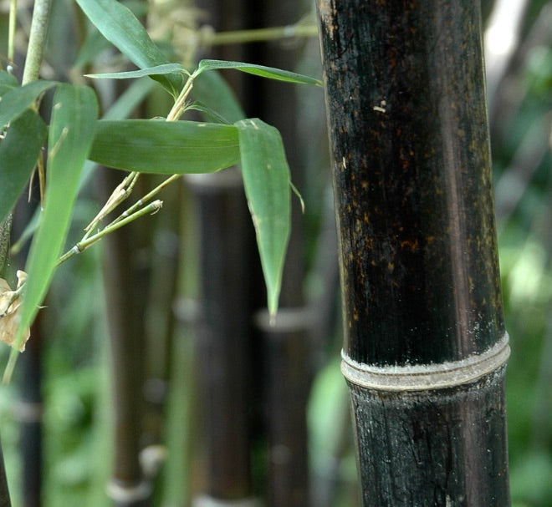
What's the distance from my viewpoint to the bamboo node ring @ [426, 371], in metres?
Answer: Around 0.371 m.
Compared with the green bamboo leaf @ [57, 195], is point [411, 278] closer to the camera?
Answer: No
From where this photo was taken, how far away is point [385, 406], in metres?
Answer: Around 0.376 m.
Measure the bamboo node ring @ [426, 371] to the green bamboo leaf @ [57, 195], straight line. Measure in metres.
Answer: Roughly 0.136 m in a straight line.
